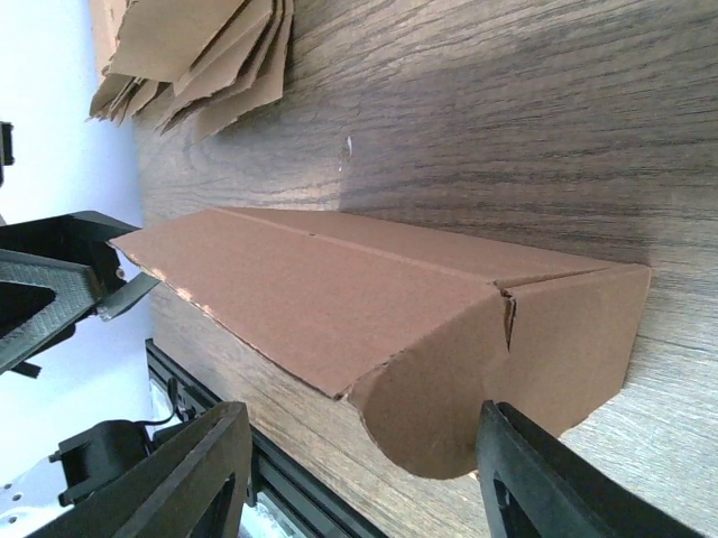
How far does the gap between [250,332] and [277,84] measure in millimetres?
250

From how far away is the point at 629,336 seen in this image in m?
0.16

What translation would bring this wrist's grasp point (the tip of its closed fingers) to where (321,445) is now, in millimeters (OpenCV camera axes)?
(-30, 106, 253)

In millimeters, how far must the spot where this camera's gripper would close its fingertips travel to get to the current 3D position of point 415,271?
42

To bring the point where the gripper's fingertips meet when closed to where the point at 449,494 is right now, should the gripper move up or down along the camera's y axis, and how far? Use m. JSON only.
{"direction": "down", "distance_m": 0.094}

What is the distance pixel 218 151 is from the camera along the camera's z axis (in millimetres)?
424

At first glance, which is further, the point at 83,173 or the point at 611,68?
the point at 83,173

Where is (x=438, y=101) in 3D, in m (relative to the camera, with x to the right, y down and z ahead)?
(0.041, -0.084, 0.219)

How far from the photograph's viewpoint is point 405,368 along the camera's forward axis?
0.272 ft

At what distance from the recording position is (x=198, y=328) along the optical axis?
53.4cm

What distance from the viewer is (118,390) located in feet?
2.39

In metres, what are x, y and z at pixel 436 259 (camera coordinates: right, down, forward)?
(0.023, -0.003, 0.129)

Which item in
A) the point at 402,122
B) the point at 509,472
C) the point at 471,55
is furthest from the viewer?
the point at 402,122

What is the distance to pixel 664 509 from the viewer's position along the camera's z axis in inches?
6.44

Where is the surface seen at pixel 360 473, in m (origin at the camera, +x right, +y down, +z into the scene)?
(0.003, 0.146, 0.312)

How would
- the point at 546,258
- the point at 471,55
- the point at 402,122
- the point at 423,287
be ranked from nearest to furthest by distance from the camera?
1. the point at 423,287
2. the point at 546,258
3. the point at 471,55
4. the point at 402,122

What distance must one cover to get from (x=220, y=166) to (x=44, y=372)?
1.604 ft

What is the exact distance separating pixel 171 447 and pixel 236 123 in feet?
1.19

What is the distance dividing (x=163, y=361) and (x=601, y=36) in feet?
2.24

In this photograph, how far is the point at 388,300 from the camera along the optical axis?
103 millimetres

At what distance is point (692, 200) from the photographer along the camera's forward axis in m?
0.14

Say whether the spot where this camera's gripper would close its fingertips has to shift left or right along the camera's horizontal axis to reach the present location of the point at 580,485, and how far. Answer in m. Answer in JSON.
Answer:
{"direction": "right", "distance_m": 0.029}

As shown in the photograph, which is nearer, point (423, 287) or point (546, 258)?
point (423, 287)

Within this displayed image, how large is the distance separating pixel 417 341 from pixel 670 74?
13.7cm

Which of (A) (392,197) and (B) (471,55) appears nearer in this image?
(B) (471,55)

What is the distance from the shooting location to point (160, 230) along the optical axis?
0.21m

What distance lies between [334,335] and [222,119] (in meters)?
0.32
